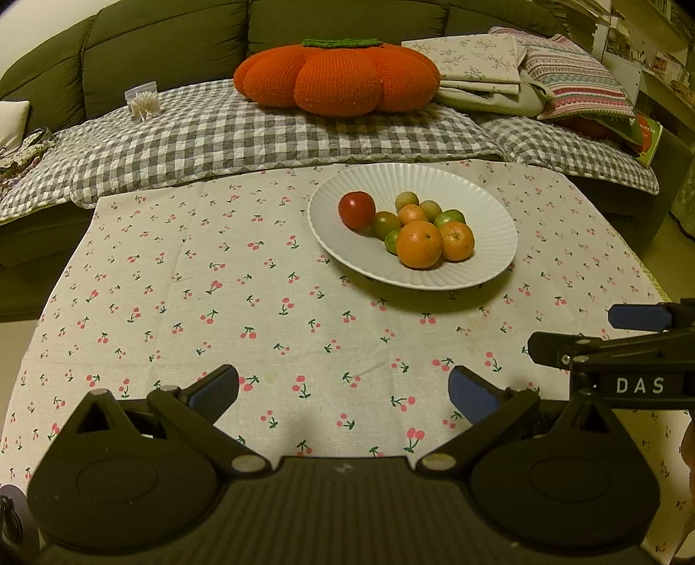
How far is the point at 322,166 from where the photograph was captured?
17.19 inches

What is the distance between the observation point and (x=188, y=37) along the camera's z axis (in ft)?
2.06

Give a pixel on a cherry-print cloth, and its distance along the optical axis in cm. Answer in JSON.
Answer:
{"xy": [195, 283], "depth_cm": 29.5}

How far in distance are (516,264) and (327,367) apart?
0.23m

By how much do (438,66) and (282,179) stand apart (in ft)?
1.59

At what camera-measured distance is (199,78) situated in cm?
70.8

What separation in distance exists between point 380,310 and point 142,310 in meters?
0.23

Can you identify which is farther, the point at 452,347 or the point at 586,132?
the point at 586,132

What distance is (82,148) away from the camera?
1.492 feet

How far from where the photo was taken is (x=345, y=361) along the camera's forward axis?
0.24 m

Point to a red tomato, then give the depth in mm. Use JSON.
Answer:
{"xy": [356, 210], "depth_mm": 303}

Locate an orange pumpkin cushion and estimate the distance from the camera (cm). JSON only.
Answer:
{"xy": [339, 78], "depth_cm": 38.4}

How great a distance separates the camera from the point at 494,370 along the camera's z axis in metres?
0.23

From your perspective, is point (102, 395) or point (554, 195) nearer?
point (102, 395)

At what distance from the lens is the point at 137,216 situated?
37.9 cm

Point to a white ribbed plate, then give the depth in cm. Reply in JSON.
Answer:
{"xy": [491, 260], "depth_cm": 27.4}

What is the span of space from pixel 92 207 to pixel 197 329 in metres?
0.36

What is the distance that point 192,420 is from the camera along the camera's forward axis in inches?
2.93

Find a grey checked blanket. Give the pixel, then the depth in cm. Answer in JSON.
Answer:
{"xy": [260, 130], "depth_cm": 42.7}

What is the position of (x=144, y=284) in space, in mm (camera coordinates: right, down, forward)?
(-207, -8, 293)

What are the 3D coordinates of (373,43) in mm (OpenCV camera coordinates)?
(52, -434, 442)

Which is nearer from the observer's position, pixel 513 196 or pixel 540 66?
pixel 513 196
